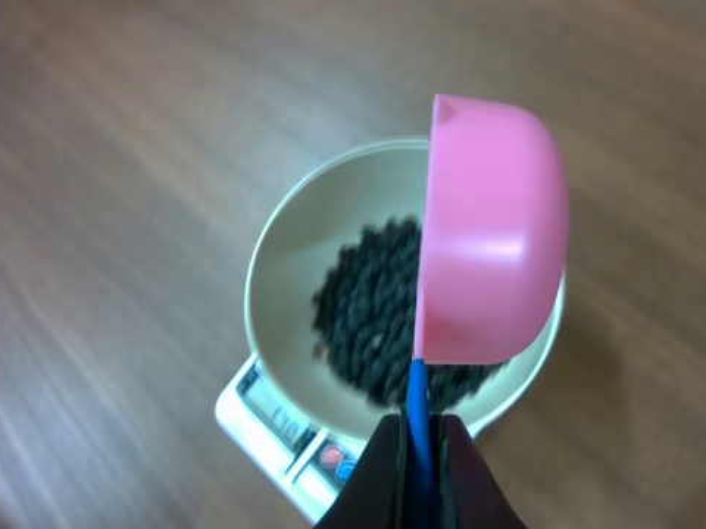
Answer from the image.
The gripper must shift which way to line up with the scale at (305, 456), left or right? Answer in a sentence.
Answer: That's left.
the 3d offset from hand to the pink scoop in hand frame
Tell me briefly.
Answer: About 1.4 cm right, 3.8 cm up and 1.6 cm forward.
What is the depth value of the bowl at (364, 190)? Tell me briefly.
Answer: Looks like 30.1 cm.
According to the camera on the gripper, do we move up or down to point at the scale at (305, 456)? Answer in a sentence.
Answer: Shift down.
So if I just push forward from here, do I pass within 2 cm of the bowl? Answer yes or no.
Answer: no
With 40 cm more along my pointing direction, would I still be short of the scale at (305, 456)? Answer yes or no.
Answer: no
